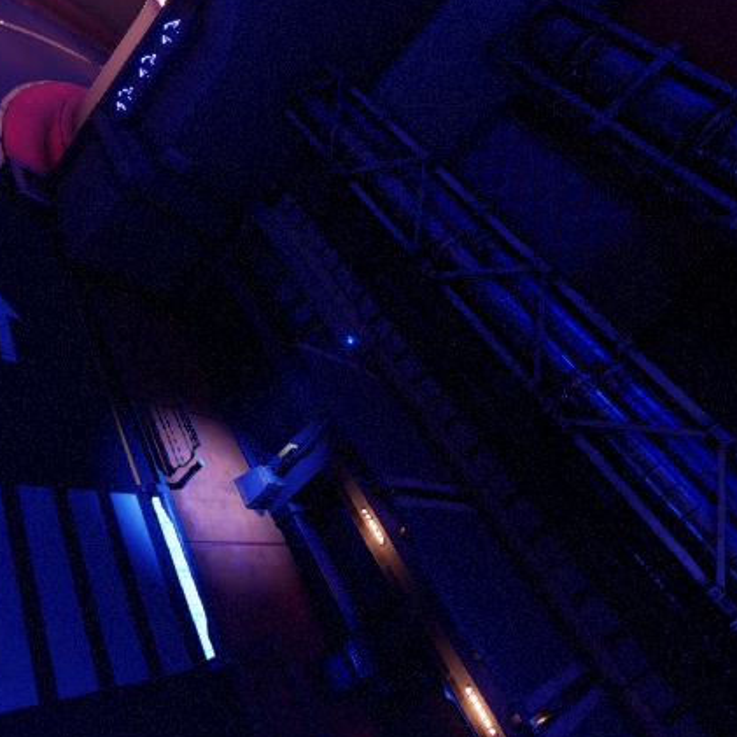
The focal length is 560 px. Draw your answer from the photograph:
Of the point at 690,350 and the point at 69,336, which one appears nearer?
the point at 69,336

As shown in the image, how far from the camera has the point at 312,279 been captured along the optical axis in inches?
735

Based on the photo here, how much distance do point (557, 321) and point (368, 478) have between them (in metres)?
7.01

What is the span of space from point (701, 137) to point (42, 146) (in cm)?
2529

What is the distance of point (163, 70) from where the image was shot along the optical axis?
19543 millimetres

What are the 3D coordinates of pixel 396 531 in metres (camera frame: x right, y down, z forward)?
(0.78, 4.55, 15.31)

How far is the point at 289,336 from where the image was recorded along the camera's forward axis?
1938 cm

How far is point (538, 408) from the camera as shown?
45.1 feet

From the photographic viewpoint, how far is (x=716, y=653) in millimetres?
10451

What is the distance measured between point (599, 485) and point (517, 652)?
5.65 m

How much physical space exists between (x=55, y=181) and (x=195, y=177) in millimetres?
6641

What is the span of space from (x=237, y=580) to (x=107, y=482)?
4023 millimetres

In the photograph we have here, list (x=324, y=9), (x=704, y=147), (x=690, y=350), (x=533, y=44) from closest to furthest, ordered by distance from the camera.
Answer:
(x=704, y=147)
(x=324, y=9)
(x=533, y=44)
(x=690, y=350)

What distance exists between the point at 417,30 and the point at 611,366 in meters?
14.5

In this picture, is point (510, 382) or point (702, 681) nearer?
point (702, 681)

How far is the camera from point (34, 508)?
11.5 m

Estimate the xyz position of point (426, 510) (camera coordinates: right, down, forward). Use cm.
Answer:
(113, 279, 1078)

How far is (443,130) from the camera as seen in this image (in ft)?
68.1

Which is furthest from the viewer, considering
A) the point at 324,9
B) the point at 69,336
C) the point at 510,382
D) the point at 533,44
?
the point at 533,44

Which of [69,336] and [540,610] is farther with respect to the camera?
[69,336]

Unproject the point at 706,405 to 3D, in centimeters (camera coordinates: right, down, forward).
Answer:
(1288, 147, 2137)

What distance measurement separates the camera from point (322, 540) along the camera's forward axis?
16625 millimetres

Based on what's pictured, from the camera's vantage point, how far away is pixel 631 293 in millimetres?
19569
